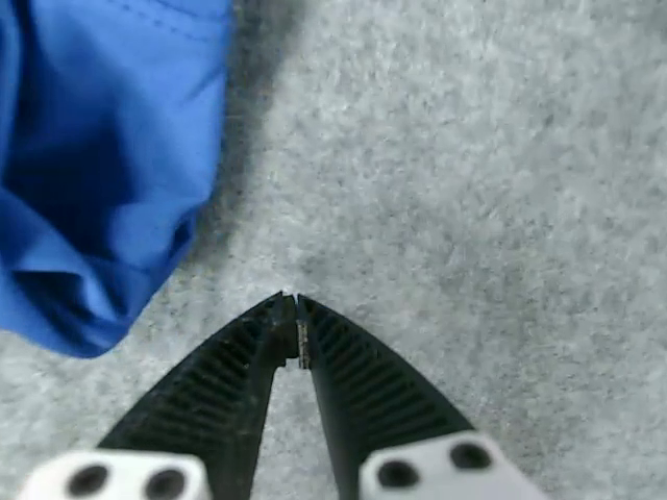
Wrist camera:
Estimate depth: point 26,436. (Unit: cm) A rough figure will do. Say it as you would aloud.
=> fourteen centimetres
How do point 235,417 and point 469,193 compare, which is closer to the camera?
=> point 235,417
Estimate the camera's range to point 264,373. (Unit: cm) A rough figure will do. Say it as you would aloud.
=> ten centimetres
Distance, point 129,389 to point 264,373 in cm? A rough figure will do. Say it as you would aloud.
=> six centimetres
If you measured straight from point 469,193 to point 235,417 with a ruler, what would you get in cm? A rough figure will do. Say it as you would aloud.
=> eight centimetres
